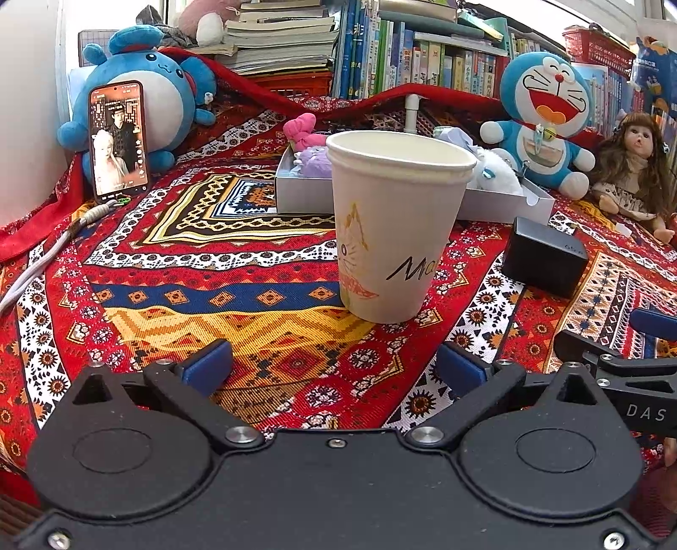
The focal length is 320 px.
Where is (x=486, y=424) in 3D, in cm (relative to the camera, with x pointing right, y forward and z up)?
(3.3, 5.9, -3.5)

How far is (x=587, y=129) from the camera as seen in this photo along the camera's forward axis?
0.475m

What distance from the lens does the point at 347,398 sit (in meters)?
0.137

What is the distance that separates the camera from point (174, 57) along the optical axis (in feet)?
1.286

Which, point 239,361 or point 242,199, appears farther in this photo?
point 242,199

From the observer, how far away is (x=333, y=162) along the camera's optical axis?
0.141 meters

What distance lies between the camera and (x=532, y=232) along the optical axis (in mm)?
210

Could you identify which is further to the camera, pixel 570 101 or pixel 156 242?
pixel 570 101

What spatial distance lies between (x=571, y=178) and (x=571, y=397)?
19.83 inches

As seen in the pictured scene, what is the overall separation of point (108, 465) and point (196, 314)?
5.60 inches

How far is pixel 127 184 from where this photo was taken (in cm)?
32.9

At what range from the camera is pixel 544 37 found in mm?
483

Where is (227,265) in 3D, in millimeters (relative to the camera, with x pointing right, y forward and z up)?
(-80, 222, 1)

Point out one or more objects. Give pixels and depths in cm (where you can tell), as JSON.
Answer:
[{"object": "patterned cloth", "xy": [211, 263], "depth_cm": 22.3}, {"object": "purple plush", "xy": [312, 162], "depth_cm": 30.1}, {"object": "pink plush", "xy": [301, 131], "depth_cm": 37.8}, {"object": "grey cord", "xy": [48, 257]}, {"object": "round blue plush", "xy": [144, 79], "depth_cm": 32.6}, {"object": "white paper cup", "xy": [397, 224], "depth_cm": 14.0}]

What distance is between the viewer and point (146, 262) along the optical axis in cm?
21.9

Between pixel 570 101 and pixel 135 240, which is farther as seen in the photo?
pixel 570 101

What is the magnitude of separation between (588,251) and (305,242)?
0.303 m

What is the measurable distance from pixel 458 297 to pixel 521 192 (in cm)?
17.8
